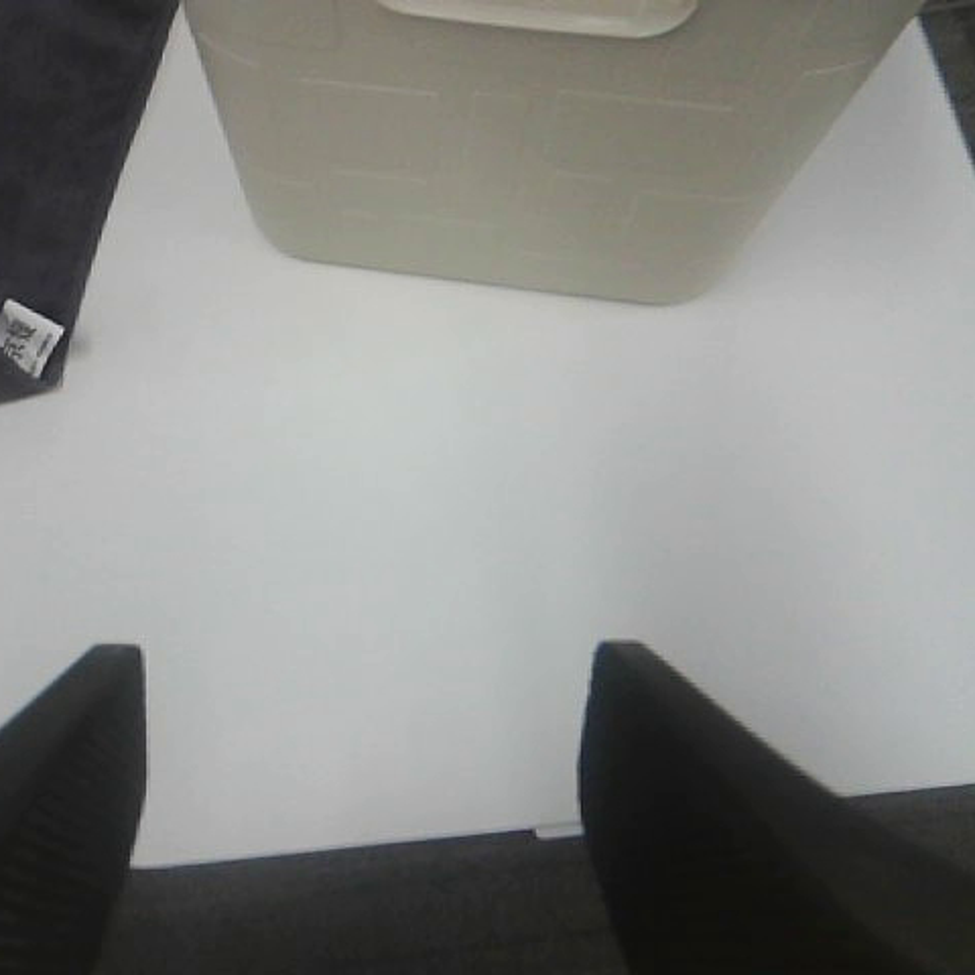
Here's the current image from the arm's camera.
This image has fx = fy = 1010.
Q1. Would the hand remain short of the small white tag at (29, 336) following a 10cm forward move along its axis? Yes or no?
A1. yes

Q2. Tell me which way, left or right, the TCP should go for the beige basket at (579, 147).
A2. right

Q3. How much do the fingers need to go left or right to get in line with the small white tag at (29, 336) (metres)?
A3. 0.133m to the left

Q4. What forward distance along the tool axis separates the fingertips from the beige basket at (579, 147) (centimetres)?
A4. approximately 25.5cm

